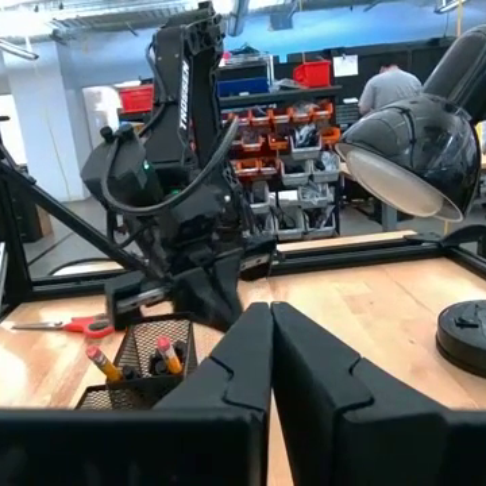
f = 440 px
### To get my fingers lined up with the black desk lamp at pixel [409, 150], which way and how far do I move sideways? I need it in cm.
13.9 cm right, roughly.

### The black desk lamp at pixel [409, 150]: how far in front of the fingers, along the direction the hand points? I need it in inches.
Roughly 10.4 in ahead of the tips.

